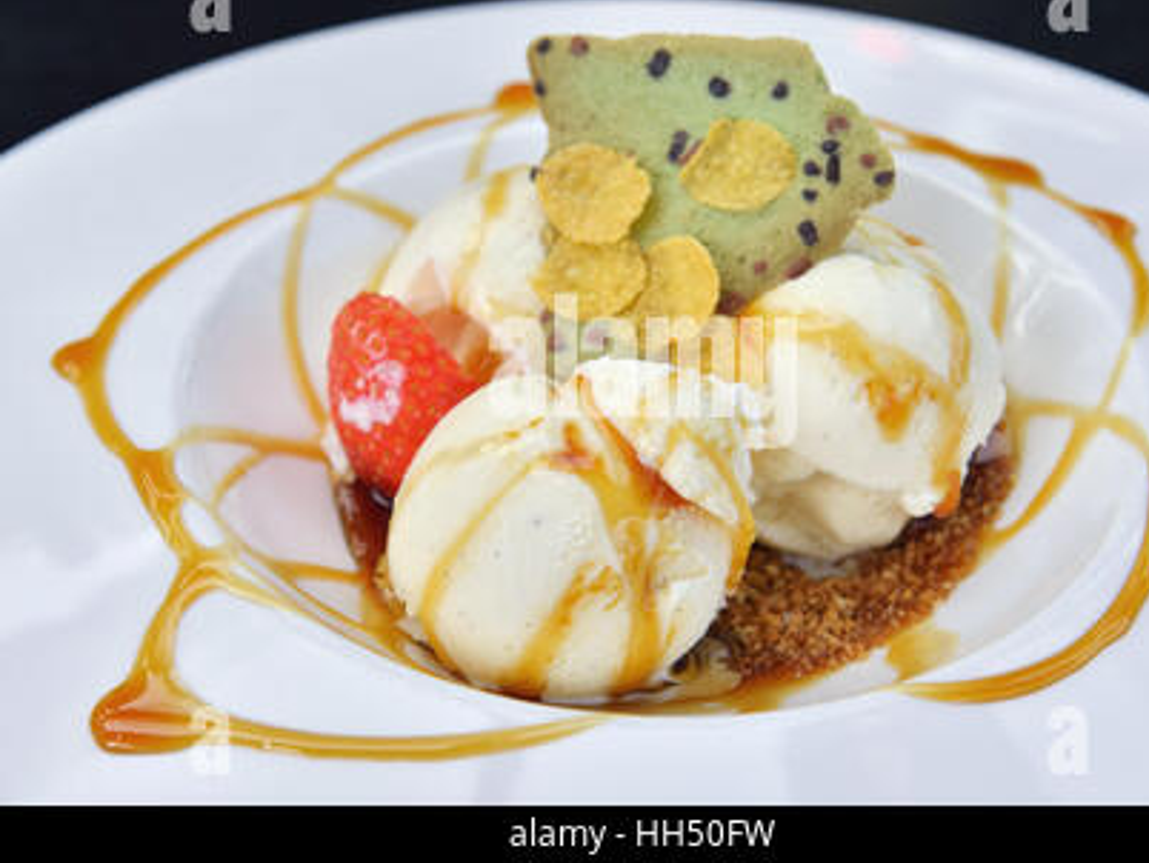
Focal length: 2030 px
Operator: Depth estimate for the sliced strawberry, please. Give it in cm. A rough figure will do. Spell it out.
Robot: thirty-two centimetres
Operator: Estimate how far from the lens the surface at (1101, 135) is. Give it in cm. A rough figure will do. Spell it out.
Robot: thirty-seven centimetres
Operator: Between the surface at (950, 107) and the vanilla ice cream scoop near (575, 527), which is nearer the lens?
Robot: the vanilla ice cream scoop near (575, 527)
